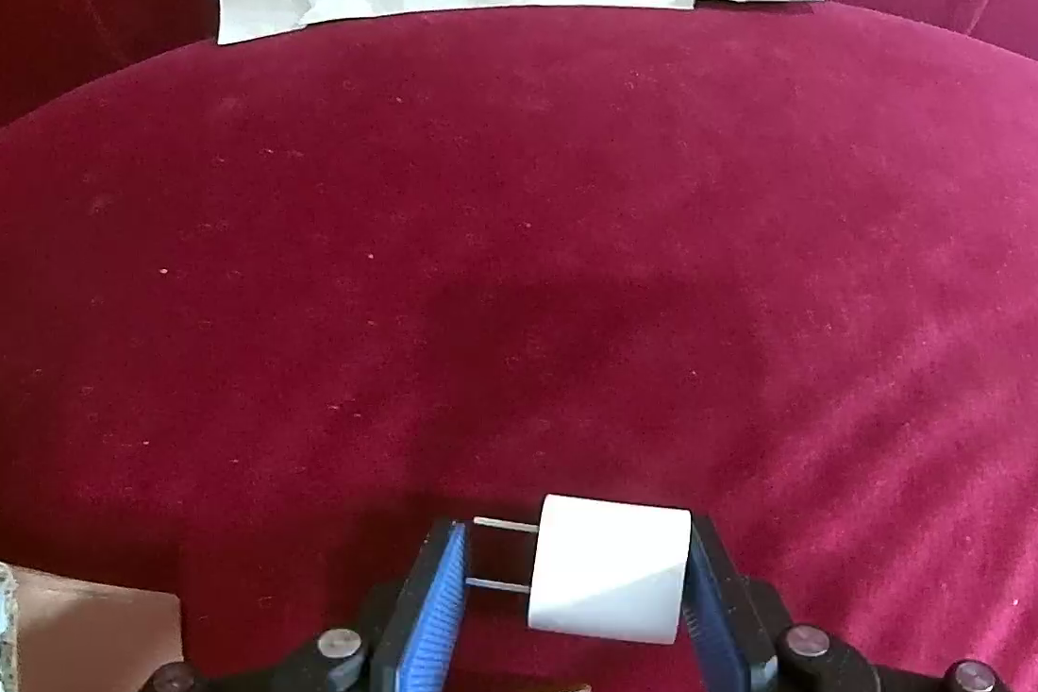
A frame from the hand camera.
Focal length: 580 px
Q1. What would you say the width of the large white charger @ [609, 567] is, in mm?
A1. For the large white charger @ [609, 567], the width is 29 millimeters.

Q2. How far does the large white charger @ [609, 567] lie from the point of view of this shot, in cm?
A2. The large white charger @ [609, 567] lies at roughly 11 centimeters from the camera.

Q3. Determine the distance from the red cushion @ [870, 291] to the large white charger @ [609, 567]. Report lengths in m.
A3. In the real scene, the red cushion @ [870, 291] and the large white charger @ [609, 567] are separated by 0.12 meters, point to point.

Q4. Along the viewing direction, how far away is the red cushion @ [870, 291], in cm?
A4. The distance from the camera to the red cushion @ [870, 291] is 16 centimeters.

